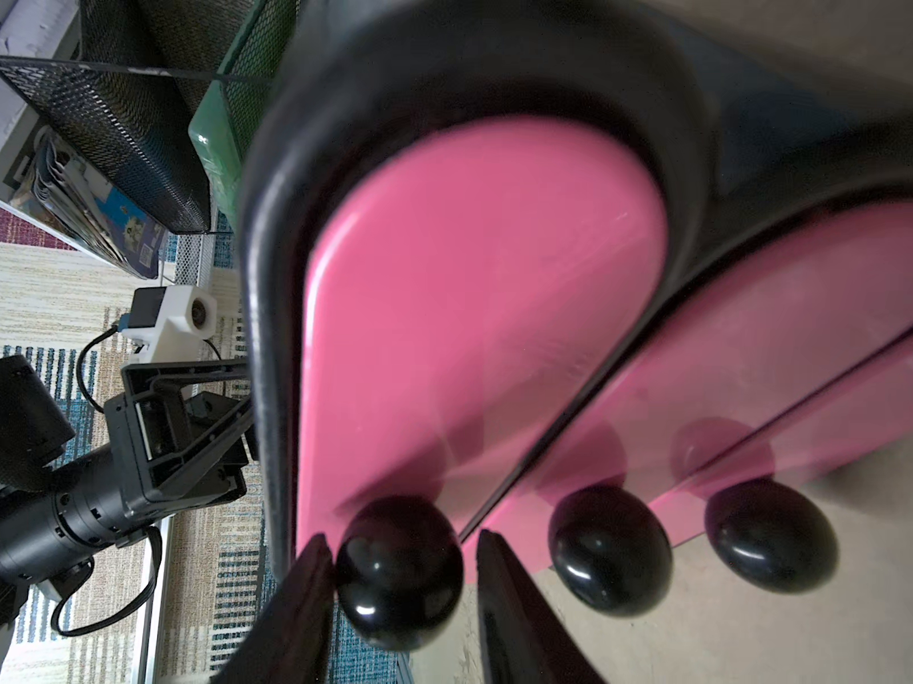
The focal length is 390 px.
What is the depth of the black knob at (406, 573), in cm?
8.8
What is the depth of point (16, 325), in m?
0.57
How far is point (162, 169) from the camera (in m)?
0.38
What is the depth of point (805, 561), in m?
0.11
